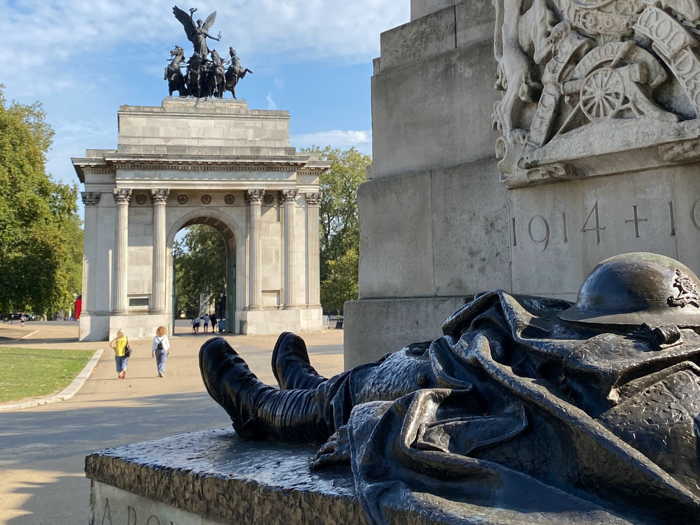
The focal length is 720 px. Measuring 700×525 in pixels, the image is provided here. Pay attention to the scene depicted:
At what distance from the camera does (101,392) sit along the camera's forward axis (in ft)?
48.3

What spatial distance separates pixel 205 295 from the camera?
229ft

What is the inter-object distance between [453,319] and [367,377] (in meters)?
0.41

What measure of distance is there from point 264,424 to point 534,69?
259 centimetres

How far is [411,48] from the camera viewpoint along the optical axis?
5467mm

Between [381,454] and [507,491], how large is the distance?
0.43m

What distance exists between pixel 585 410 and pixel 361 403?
95 centimetres

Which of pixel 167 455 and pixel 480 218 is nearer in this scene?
pixel 167 455

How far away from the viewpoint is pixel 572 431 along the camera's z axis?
192cm

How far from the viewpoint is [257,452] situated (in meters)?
3.11

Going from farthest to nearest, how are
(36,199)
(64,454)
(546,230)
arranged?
(36,199), (64,454), (546,230)

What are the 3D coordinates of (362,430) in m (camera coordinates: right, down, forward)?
(0.04, 0.53, 2.28)

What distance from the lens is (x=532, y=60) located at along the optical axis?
4.27m

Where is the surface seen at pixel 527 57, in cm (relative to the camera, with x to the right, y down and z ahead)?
(108, -124, 428)

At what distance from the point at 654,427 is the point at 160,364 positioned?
16.6 metres

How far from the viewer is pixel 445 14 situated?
5277mm

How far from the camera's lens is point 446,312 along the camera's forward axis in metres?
4.76

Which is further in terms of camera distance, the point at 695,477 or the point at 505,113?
the point at 505,113

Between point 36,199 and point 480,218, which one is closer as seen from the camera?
point 480,218

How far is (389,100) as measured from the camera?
5.55m

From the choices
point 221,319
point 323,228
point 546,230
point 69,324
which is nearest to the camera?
point 546,230

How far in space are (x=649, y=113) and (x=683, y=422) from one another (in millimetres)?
2121

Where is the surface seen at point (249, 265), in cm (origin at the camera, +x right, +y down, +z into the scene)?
(-574, 16, 4141)
